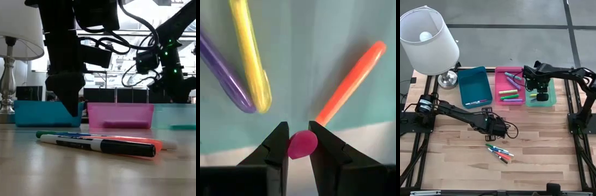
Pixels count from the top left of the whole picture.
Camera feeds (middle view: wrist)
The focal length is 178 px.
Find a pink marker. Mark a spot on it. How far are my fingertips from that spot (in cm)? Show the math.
Where the fingertips would meet: at (300, 127), depth: about 10.9 cm
Pink marker: at (302, 144), depth: about 8.2 cm
Ahead = object depth - fingertip depth = 8.2 - 10.9 = -2.7 cm
Right of the fingertips: about -0.2 cm
Down from the fingertips: about 0.3 cm
Straight-line distance = sqrt(ahead^2 + right^2 + down^2) = sqrt((-2.7)^2 + (-0.2)^2 + 0.3^2) = 2.7 cm
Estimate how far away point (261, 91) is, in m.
0.135
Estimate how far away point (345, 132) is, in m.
0.195
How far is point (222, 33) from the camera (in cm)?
11.4
